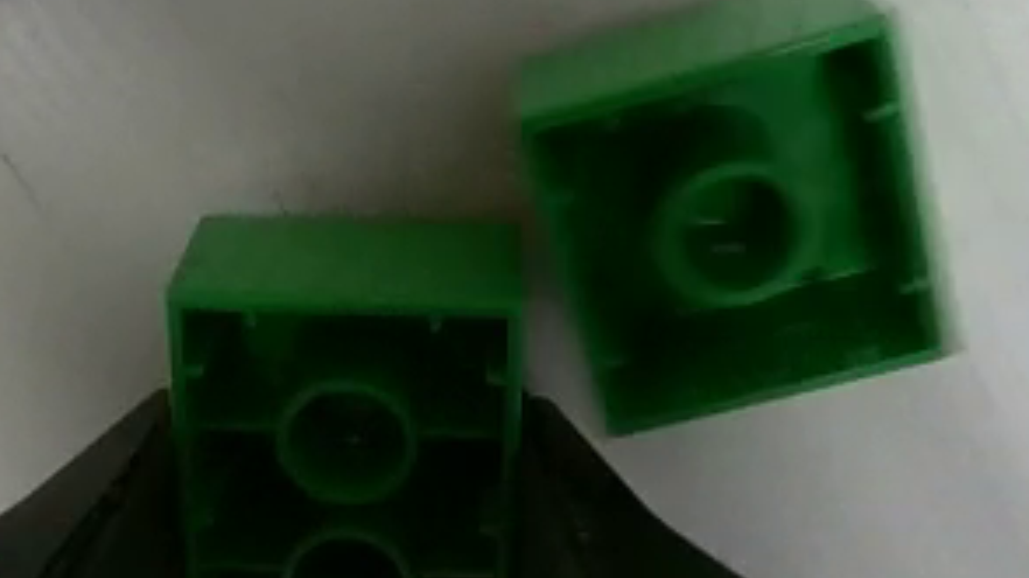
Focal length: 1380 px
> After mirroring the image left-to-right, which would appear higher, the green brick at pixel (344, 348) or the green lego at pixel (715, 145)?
The green lego
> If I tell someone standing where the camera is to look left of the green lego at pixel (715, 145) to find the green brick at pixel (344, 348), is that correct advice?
Yes
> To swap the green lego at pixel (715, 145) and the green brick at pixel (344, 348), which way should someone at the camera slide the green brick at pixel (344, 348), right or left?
Right
